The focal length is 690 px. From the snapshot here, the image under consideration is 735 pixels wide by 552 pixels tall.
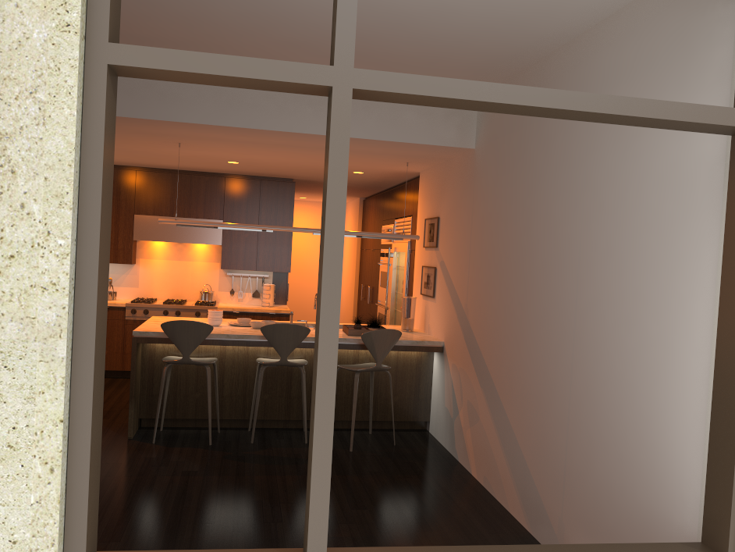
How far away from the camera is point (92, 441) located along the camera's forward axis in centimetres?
213

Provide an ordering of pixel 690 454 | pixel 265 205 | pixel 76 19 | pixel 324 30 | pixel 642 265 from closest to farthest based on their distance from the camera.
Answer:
1. pixel 76 19
2. pixel 690 454
3. pixel 642 265
4. pixel 324 30
5. pixel 265 205

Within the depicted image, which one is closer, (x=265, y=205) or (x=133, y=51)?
(x=133, y=51)

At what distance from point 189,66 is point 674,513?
2.57m

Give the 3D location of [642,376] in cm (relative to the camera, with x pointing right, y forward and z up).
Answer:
(127, 316, -46)

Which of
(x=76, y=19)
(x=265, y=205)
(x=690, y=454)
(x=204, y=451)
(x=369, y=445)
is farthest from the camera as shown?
(x=265, y=205)

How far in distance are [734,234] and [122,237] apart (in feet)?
24.7

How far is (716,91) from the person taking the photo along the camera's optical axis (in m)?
2.76

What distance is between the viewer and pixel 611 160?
3.54 meters

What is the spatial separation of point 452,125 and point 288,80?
3.70m

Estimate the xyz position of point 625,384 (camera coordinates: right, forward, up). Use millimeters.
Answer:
(1239, 3301, -521)

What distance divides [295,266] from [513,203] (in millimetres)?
8370

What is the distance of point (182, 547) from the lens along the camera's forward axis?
382cm

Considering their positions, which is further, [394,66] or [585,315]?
[394,66]

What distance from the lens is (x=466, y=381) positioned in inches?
221

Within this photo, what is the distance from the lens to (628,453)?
3.24 m

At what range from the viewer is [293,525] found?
4.21 metres

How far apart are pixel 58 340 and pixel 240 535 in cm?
238

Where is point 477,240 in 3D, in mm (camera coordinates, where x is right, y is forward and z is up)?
(882, 5548, 288)

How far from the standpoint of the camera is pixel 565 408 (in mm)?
3898

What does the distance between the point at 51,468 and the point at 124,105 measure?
12.4 feet

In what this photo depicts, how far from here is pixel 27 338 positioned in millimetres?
2026
